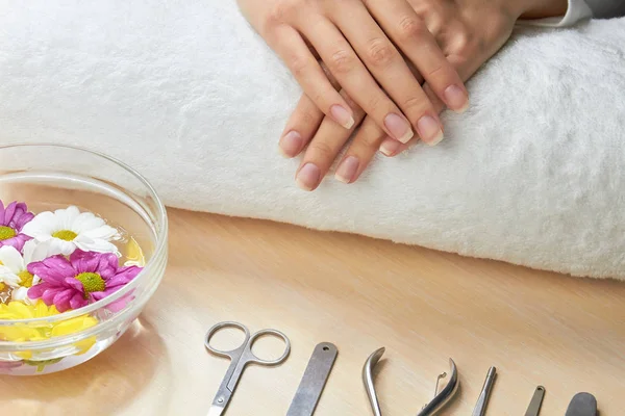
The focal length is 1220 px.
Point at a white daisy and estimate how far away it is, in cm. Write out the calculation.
Position in the image: (72, 231)
Endpoints: (24, 226), (120, 237)
Span in the image = √((120 − 24)² + (237 − 226)²) = 97 px
Real span ≈ 5.8 cm
Depth = focal length × real span ÷ span in the image = 1220 × 5.8 ÷ 97 = 72.9 cm
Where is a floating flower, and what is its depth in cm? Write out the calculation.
Position in the image: (79, 279)
Endpoints: (28, 289), (141, 269)
Span in the image = √((141 − 28)² + (289 − 269)²) = 115 px
Real span ≈ 6.5 cm
Depth = focal length × real span ÷ span in the image = 1220 × 6.5 ÷ 115 = 69.0 cm
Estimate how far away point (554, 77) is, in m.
0.728
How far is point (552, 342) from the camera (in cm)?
73.4
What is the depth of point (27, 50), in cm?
76.0
